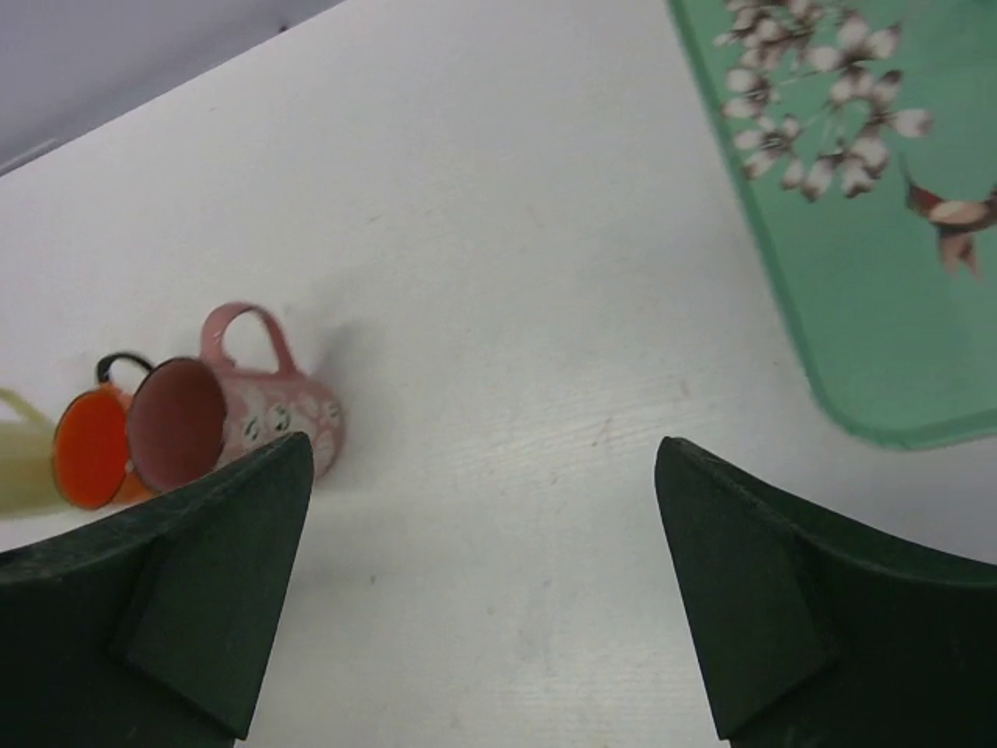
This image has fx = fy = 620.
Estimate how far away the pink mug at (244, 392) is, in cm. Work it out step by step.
Physical size ~ 12.8 cm
Edges: (132, 403), (325, 385)
Size in the image = sqrt((325 - 132)**2 + (403 - 385)**2) = 194 px
Distance = focal length * physical size / size in the image = 620 * 12.8 / 194 = 40.9 cm
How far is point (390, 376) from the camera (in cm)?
45.7
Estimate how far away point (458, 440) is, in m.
0.430
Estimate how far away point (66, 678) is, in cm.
6.4
